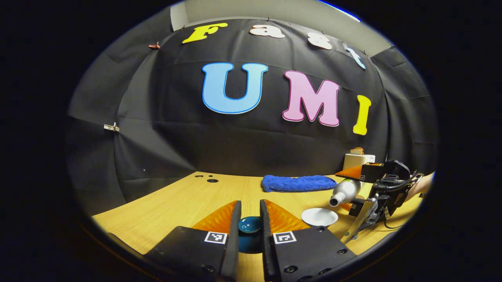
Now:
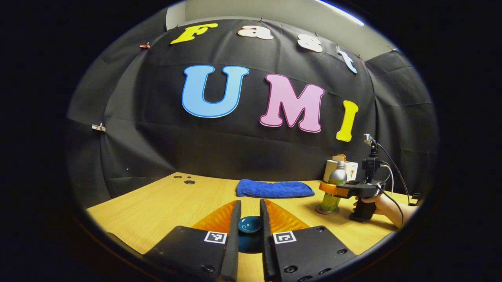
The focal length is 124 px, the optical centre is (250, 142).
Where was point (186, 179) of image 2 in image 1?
[208, 178]
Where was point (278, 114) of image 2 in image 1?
[299, 109]
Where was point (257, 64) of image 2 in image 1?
[274, 61]
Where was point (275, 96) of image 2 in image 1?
[295, 92]
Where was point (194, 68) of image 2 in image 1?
[212, 66]
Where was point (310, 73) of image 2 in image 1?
[324, 69]
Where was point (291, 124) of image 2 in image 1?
[311, 119]
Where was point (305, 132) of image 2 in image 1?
[325, 126]
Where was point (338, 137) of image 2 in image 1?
[354, 130]
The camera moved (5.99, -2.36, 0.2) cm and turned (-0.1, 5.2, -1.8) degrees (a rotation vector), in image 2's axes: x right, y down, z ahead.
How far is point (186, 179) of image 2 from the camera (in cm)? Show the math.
In image 1: (208, 178)
Lens distortion: too large to triangulate
Depth ~ 53.7 cm
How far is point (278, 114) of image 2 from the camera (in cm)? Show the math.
In image 1: (299, 109)
Lens distortion: too large to triangulate
Depth ~ 58.5 cm
